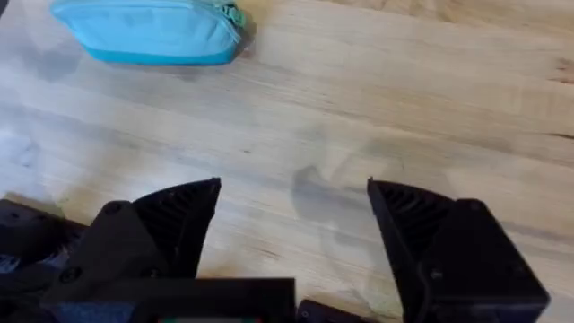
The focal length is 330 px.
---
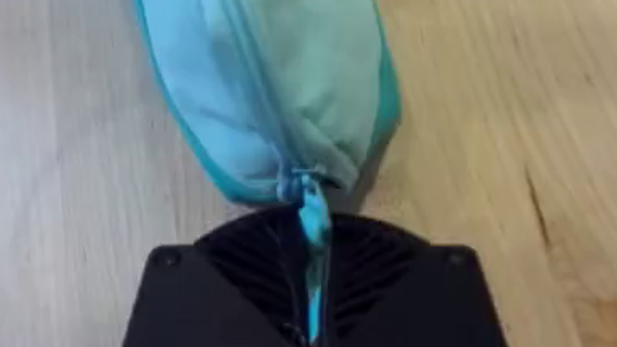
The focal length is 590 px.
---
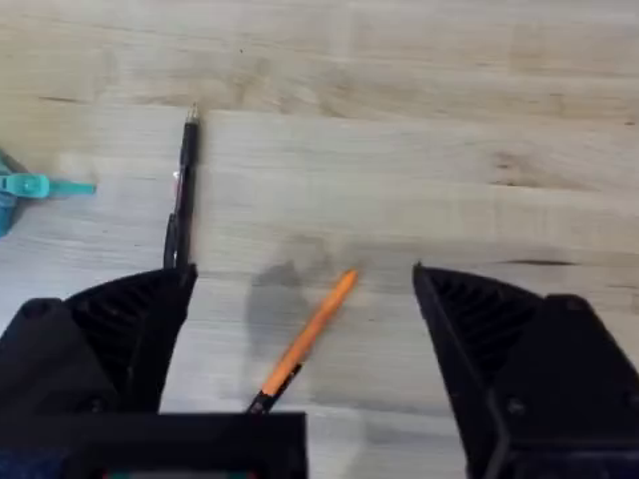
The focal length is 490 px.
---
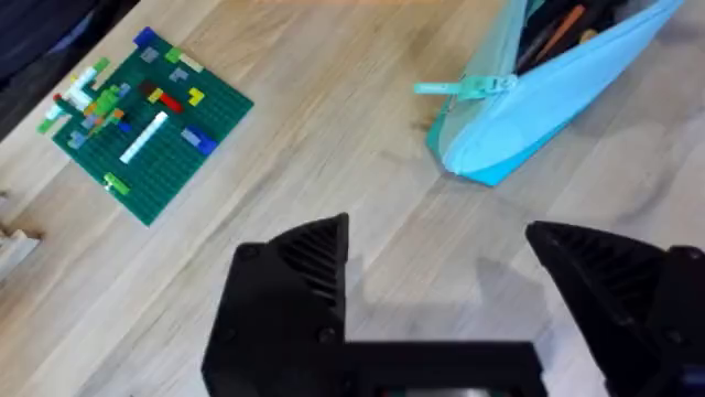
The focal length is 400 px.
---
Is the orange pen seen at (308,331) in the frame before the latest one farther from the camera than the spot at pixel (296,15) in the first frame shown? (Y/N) N
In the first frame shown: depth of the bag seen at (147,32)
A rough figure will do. 0.40 m
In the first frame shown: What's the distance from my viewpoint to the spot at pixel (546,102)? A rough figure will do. 0.38 m
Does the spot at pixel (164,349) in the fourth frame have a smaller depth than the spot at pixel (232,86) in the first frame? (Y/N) Y
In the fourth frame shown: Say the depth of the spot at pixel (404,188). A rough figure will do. 0.37 m
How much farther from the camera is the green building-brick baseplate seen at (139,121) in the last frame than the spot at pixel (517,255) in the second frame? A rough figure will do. 0.20 m
